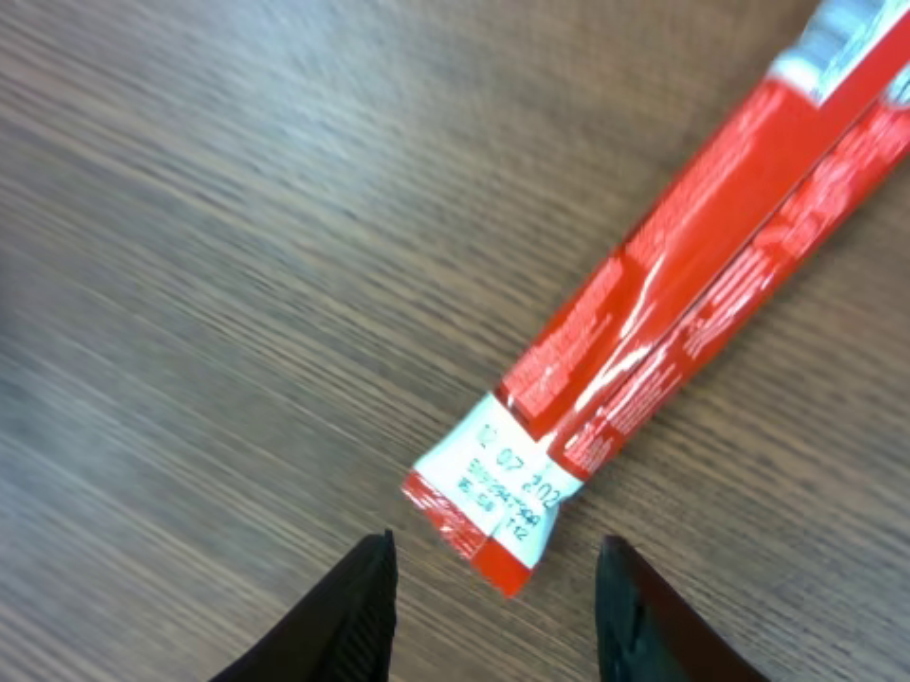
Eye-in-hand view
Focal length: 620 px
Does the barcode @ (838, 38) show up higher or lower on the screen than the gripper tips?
higher
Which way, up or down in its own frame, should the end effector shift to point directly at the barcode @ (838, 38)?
up
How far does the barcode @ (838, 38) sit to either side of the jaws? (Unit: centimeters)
right 6.3cm
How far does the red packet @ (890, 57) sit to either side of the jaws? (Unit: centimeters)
right 7.1cm
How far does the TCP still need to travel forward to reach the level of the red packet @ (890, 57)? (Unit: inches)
about 1.9in
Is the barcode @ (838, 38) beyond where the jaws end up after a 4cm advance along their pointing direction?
yes
